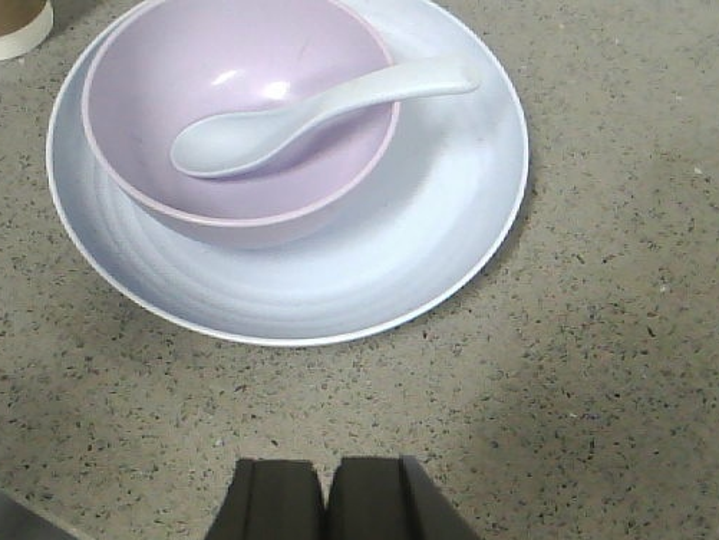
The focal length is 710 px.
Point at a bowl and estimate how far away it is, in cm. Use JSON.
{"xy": [187, 61], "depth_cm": 35.0}
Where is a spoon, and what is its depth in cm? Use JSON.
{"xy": [226, 144], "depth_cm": 35.4}
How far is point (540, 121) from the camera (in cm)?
38.1
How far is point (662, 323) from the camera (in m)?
0.328
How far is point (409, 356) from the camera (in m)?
0.319
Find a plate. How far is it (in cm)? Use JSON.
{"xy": [426, 221], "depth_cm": 34.4}
